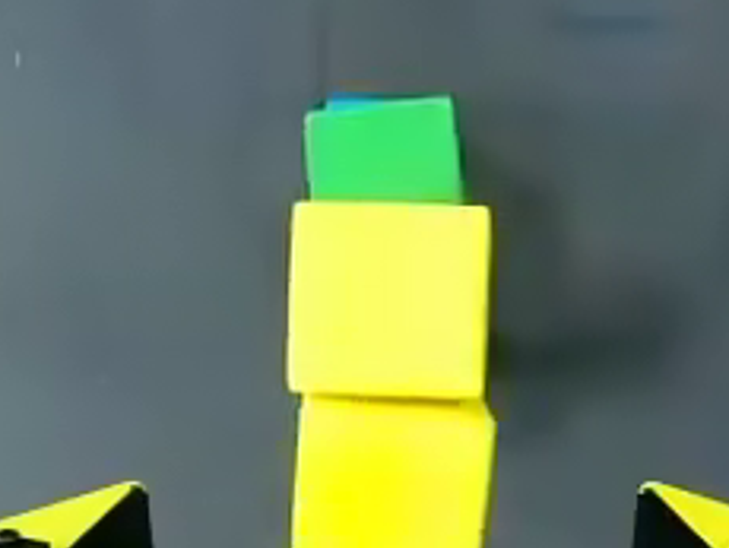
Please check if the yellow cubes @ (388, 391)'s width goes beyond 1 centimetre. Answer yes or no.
yes
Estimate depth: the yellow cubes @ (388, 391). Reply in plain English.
From the viewpoint of this photo, the yellow cubes @ (388, 391) is 10.3 centimetres away.
